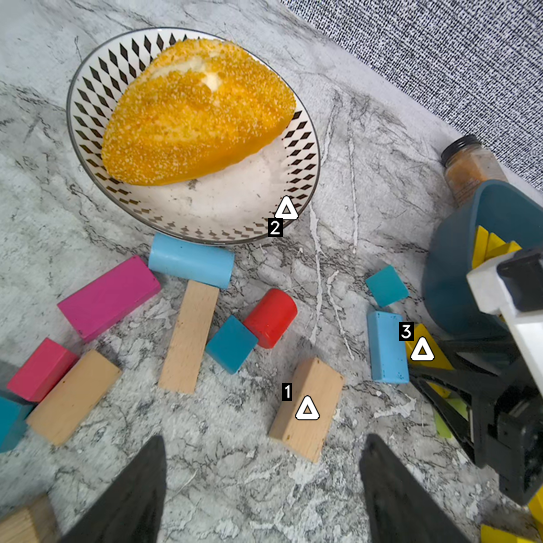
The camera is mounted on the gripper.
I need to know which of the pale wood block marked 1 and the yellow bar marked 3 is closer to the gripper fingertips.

the pale wood block

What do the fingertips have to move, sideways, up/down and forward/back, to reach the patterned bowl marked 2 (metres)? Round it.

right by 0.02 metres, then up by 0.02 metres, then forward by 0.19 metres

